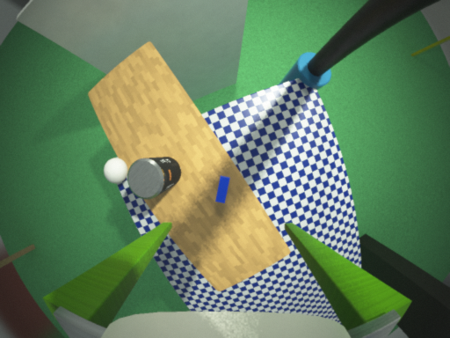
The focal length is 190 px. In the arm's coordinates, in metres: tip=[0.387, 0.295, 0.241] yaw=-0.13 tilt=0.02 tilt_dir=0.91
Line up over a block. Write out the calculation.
Block: pixel (222, 189)
Spot straight below the gripper: (227, 185)
Error right in the picture ~ -0.009 m
Error up in the picture ~ -0.009 m
Picture right, in the arm's axes = (cos(yaw), sin(yaw)) = (cos(-0.13), sin(-0.13)) = (0.992, -0.130)
Picture up, in the arm's axes = (-sin(yaw), cos(yaw)) = (0.130, 0.992)
Move = error right * picture right + error up * picture up = -0.009 * (0.992, -0.130) + (-0.009) * (0.130, 0.992) = (-0.010, -0.008) m
Goal = tip + move = (0.387, 0.295) + (-0.010, -0.008) = (0.377, 0.287) m
Length of the move = sqrt((-0.010)**2 + (-0.008)**2) = 0.013 m
Lined up to begin with (within 0.02 m)? 0.013 < 0.02, so yes
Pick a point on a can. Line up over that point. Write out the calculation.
Can: pixel (153, 176)
Spot straight below the gripper: (227, 185)
Error right in the picture ~ -0.114 m
Error up in the picture ~ 0.029 m
Picture right, in the arm's axes = (cos(yaw), sin(yaw)) = (cos(-0.13), sin(-0.13)) = (0.992, -0.130)
Picture up, in the arm's axes = (-sin(yaw), cos(yaw)) = (0.130, 0.992)
Move = error right * picture right + error up * picture up = -0.114 * (0.992, -0.130) + 0.029 * (0.130, 0.992) = (-0.109, 0.044) m
Goal = tip + move = (0.387, 0.295) + (-0.109, 0.044) = (0.278, 0.339) m
Length of the move = sqrt((-0.109)**2 + 0.044**2) = 0.118 m
Lined up to begin with (within 0.02 m)? 0.118 >= 0.02, so no
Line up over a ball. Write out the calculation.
Ball: pixel (115, 170)
Spot straight below the gripper: (227, 185)
Error right in the picture ~ -0.232 m
Error up in the picture ~ 0.031 m
Picture right, in the arm's axes = (cos(yaw), sin(yaw)) = (cos(-0.13), sin(-0.13)) = (0.992, -0.130)
Picture up, in the arm's axes = (-sin(yaw), cos(yaw)) = (0.130, 0.992)
Move = error right * picture right + error up * picture up = -0.232 * (0.992, -0.130) + 0.031 * (0.130, 0.992) = (-0.226, 0.061) m
Goal = tip + move = (0.387, 0.295) + (-0.226, 0.061) = (0.161, 0.356) m
Length of the move = sqrt((-0.226)**2 + 0.061**2) = 0.234 m
Lined up to begin with (within 0.02 m)? 0.234 >= 0.02, so no
